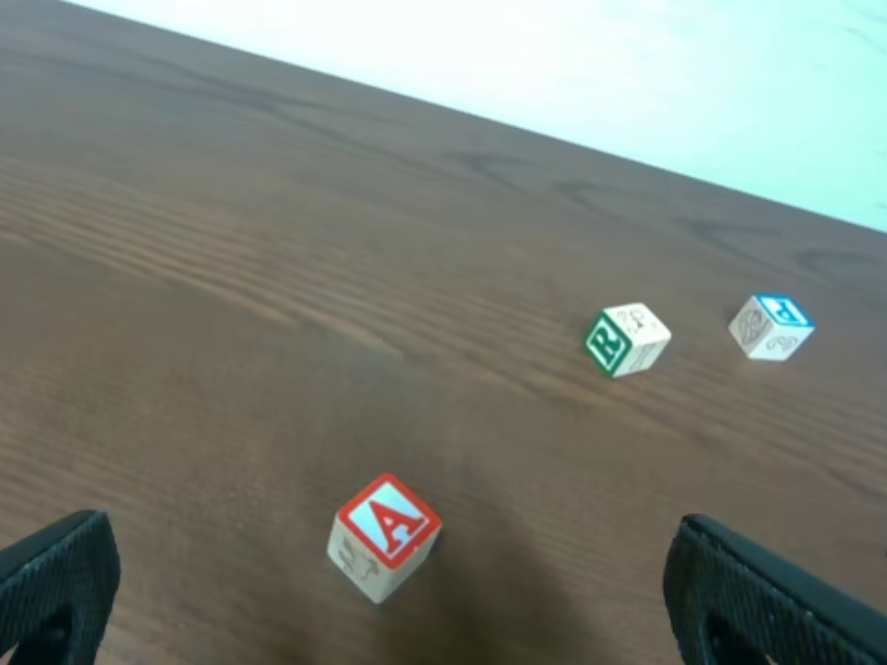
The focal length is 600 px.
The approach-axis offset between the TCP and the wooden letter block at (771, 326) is 10in.
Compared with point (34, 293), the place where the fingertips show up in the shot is lower.
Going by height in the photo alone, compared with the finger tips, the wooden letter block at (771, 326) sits higher.
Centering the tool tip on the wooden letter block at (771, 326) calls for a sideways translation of 9in right.
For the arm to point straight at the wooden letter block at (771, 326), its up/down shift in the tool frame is 3in down.
